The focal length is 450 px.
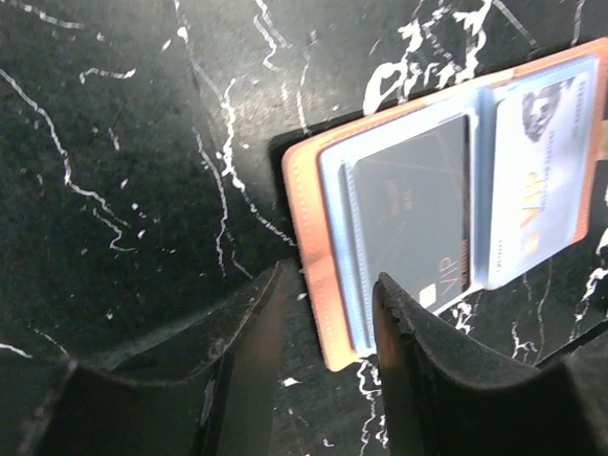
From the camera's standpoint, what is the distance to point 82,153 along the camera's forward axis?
0.12 meters

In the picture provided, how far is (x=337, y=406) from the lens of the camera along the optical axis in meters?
0.21

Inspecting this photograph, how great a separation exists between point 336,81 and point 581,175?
136mm

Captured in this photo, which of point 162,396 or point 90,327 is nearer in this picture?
point 162,396

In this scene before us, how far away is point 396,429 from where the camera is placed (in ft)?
0.31

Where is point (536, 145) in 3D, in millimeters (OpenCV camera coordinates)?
(97, -34, 183)

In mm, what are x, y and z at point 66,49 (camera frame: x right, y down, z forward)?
(-58, -44, 113)

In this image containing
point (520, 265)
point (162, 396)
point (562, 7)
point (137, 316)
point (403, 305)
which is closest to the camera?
point (162, 396)

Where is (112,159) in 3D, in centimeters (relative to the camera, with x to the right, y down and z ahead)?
(-5.3, -1.9, 12.8)

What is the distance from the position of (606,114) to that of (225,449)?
235 millimetres

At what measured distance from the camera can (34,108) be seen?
115 mm

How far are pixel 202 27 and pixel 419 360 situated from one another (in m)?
0.10

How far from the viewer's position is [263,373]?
107 mm

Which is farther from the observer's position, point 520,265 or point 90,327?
point 520,265

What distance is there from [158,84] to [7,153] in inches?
1.61

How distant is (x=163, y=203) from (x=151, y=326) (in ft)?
0.14

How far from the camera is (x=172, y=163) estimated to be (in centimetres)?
13.5

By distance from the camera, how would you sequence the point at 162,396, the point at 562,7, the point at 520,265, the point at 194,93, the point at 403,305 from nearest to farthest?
the point at 162,396 → the point at 403,305 → the point at 194,93 → the point at 562,7 → the point at 520,265

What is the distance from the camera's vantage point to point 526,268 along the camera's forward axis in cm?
21.7

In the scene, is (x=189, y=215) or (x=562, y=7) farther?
(x=562, y=7)

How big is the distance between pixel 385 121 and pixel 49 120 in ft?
0.32

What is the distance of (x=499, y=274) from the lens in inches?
8.10

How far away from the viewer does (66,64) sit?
11.4 cm
